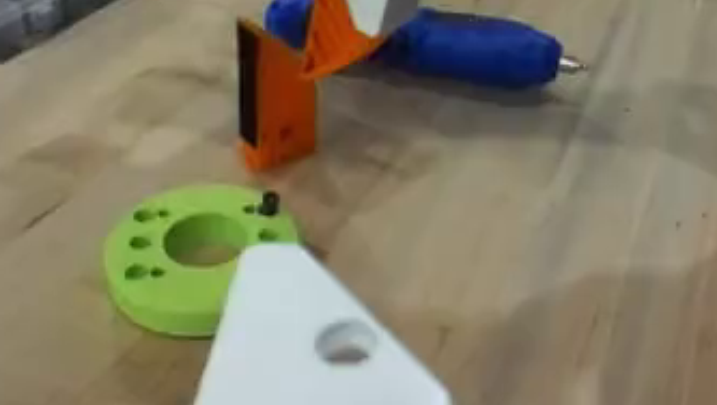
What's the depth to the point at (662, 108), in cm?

52.8

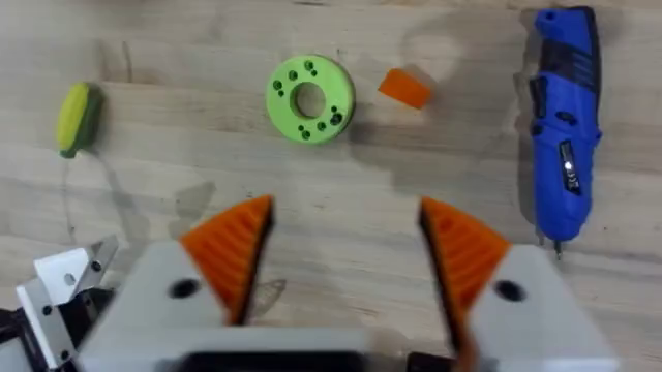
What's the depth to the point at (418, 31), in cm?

35.7

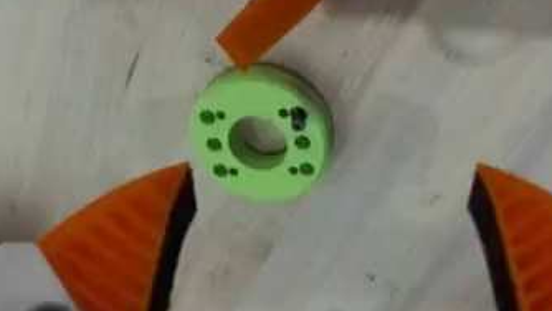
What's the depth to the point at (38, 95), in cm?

42.2

